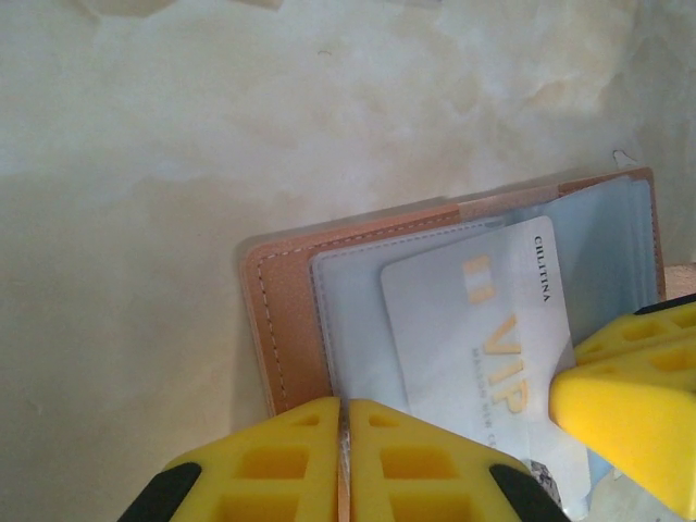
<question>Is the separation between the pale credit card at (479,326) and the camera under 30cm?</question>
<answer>Yep.</answer>
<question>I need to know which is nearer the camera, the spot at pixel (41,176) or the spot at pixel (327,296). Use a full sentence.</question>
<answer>Between the spot at pixel (41,176) and the spot at pixel (327,296), the one closer to the camera is the spot at pixel (41,176).</answer>
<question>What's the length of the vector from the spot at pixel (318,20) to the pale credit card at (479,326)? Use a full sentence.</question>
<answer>As the crow flies, the spot at pixel (318,20) to the pale credit card at (479,326) is 8.1cm.</answer>
